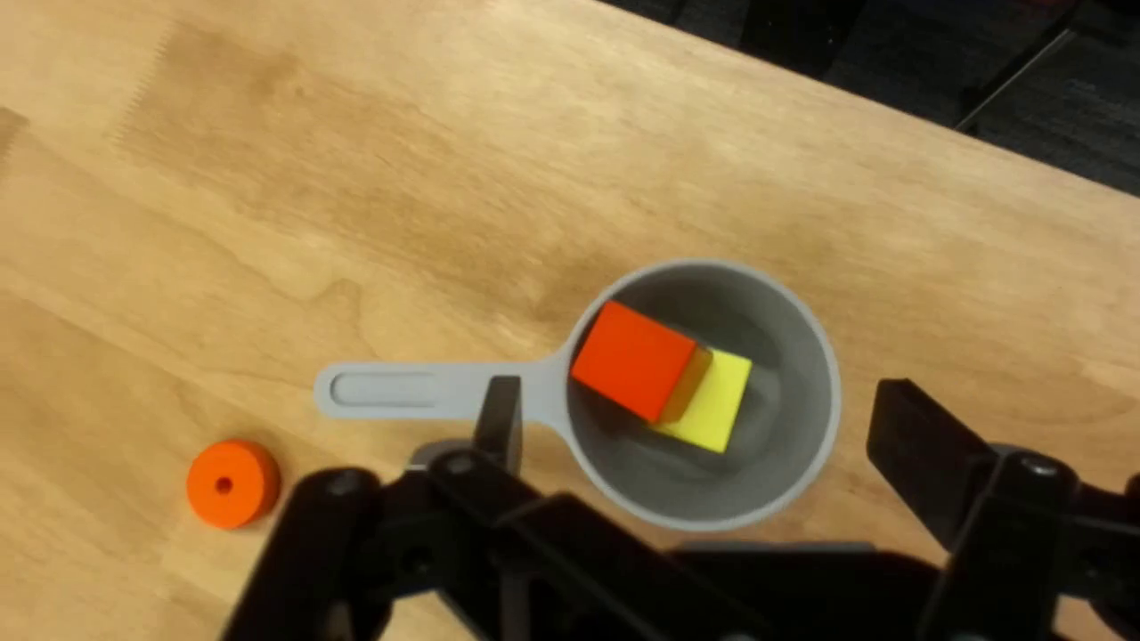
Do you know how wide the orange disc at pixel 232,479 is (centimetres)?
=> 3.7 centimetres
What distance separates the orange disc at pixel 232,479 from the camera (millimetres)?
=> 269 millimetres
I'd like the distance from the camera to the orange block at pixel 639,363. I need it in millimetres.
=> 199 millimetres
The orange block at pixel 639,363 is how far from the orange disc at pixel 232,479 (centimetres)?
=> 18.3 centimetres
